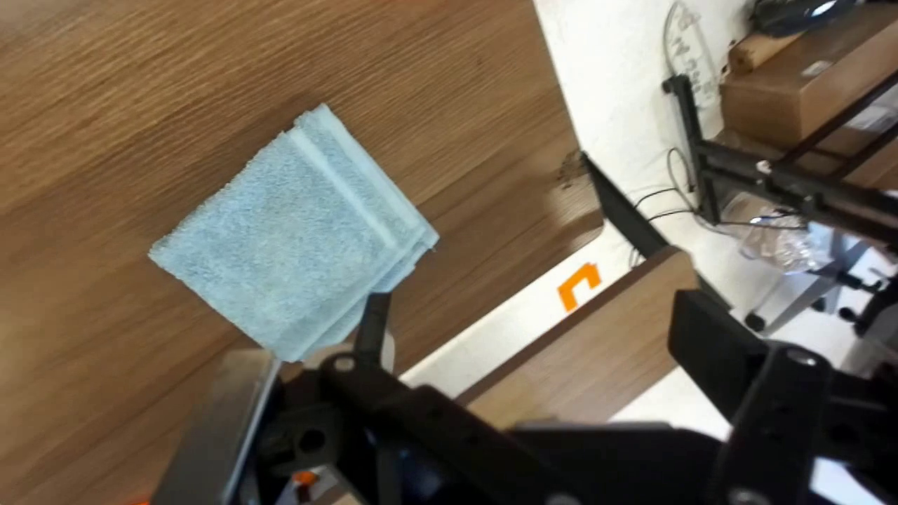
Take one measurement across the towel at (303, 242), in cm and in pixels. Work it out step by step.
True span ≈ 18.2 cm
Endpoints: (221, 315), (384, 172)
Span in pixels = √((384 - 221)² + (315 - 172)²) = 217 px
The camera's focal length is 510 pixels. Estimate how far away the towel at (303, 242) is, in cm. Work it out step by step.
Depth = focal length · true span / span in pixels = 510 · 18.2 / 217 = 42.8 cm
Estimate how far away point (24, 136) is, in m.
0.341
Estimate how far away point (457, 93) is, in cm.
44.5
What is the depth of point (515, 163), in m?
0.495
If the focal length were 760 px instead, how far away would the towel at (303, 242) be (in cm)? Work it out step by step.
Depth = focal length · true span / span in pixels = 760 · 18.2 / 217 = 63.7 cm
